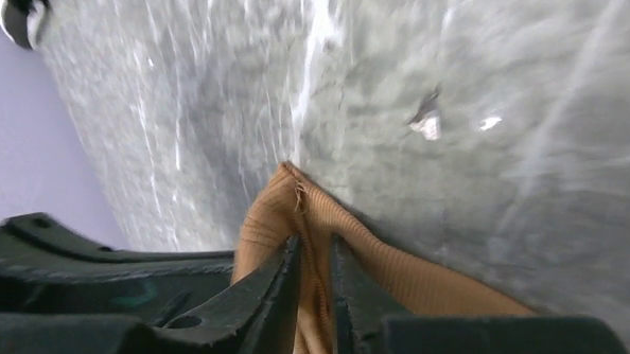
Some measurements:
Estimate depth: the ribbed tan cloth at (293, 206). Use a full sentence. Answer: The ribbed tan cloth at (293, 206) appears at a camera distance of 15.5 cm.
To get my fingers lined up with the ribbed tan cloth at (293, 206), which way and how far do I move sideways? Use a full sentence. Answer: To be in line with the ribbed tan cloth at (293, 206), the fingertips should slide 0.8 cm to the left.
